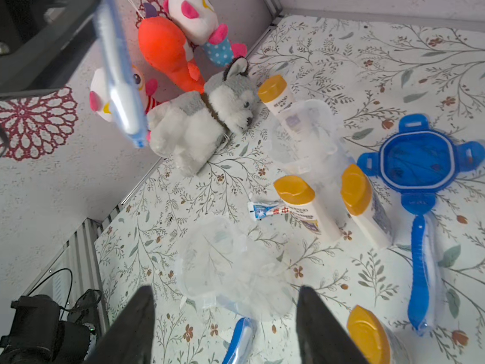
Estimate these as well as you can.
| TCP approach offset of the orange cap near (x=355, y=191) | 15.3 centimetres. |
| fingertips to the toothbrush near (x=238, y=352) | 1.5 centimetres to the right, then 28.4 centimetres down, then 14.4 centimetres forward. |
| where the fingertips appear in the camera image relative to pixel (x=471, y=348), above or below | Above. |
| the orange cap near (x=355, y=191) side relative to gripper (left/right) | Right. |
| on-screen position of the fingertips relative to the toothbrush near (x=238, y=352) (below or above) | Above. |
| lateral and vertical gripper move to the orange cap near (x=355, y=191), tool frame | 11.6 centimetres to the right, then 6.7 centimetres down. |
